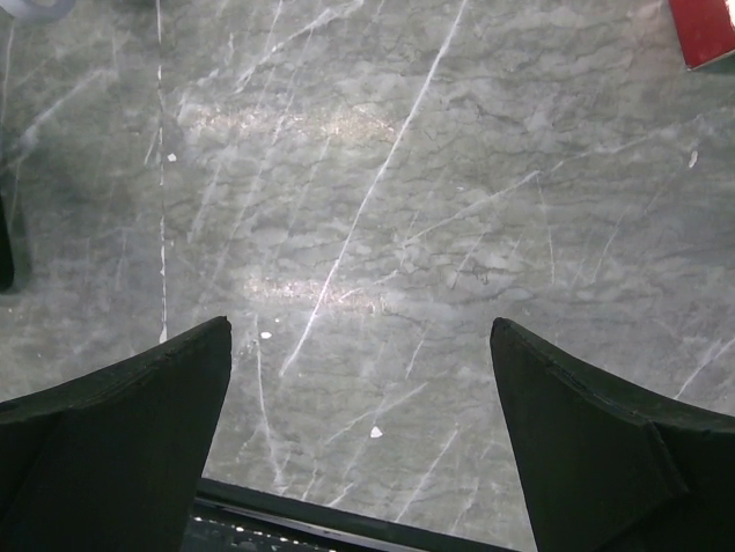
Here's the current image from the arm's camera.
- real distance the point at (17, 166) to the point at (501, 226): 0.37m
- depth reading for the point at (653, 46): 0.24m
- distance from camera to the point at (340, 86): 0.28m
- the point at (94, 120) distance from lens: 0.33m
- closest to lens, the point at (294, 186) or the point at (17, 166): The point at (294, 186)
